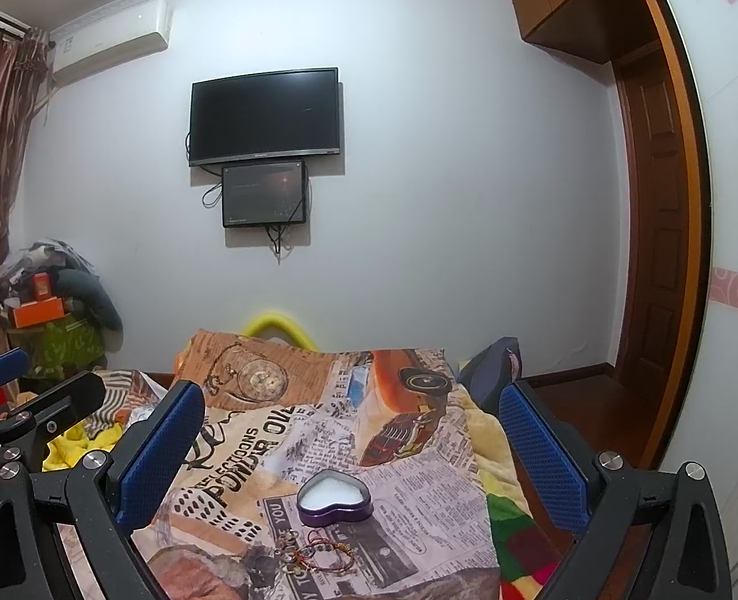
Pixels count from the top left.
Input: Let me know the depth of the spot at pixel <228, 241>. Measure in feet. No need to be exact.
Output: 5 ft
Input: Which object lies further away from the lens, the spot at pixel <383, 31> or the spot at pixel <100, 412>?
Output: the spot at pixel <383, 31>
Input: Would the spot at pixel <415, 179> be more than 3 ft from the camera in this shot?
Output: yes
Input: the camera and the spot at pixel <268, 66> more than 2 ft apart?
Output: yes
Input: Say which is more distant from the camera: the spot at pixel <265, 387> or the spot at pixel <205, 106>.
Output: the spot at pixel <205, 106>
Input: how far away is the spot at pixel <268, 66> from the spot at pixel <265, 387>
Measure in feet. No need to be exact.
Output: 5 ft
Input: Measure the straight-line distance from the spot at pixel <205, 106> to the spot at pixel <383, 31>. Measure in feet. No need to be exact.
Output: 3 ft
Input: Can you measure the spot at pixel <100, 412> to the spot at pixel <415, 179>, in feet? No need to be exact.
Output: 5 ft
